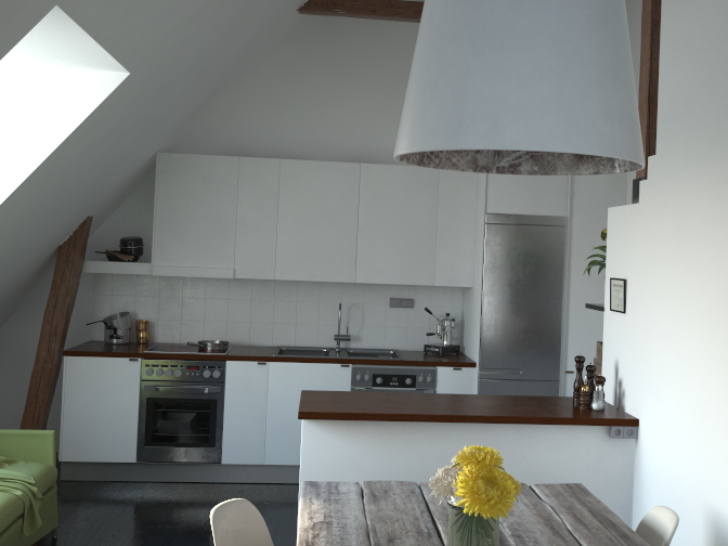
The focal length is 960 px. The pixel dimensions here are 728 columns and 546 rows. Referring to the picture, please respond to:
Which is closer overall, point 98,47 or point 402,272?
point 98,47

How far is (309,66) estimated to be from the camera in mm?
7672

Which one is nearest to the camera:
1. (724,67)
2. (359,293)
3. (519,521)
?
(519,521)

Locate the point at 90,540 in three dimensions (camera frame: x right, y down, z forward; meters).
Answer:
(-1.54, 1.50, 5.63)

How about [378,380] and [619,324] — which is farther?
[378,380]

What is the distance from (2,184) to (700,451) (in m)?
3.70

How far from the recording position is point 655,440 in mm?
4473

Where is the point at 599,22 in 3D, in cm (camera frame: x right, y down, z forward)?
(60, -64, 240)

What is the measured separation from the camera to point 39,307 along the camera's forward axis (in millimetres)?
7623

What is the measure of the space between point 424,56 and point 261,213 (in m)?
4.79

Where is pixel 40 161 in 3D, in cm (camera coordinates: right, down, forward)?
(-169, -59, 517)

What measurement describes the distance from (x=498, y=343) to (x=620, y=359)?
1.99 m

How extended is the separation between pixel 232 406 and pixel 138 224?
67.2 inches

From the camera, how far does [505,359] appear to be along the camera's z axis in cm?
700

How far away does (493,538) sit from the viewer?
2.66 metres

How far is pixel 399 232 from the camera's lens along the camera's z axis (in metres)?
7.27

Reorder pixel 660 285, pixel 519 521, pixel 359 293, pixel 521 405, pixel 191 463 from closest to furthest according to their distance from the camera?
pixel 519 521
pixel 660 285
pixel 521 405
pixel 191 463
pixel 359 293

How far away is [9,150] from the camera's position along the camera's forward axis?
16.9 feet

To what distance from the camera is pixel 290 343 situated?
7.71 meters

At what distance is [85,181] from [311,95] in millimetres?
2168

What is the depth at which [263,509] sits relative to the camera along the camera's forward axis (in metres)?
6.34

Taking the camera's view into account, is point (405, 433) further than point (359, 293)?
No

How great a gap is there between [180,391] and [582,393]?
3.10 meters
